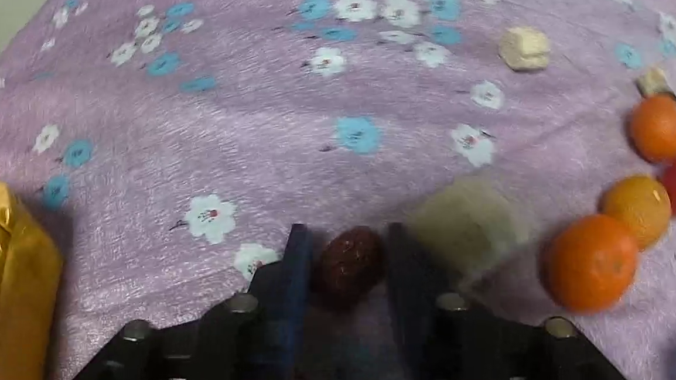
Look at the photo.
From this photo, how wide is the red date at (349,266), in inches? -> roughly 0.8 inches
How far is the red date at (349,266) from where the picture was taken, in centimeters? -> Roughly 10.6 centimeters from the viewpoint.
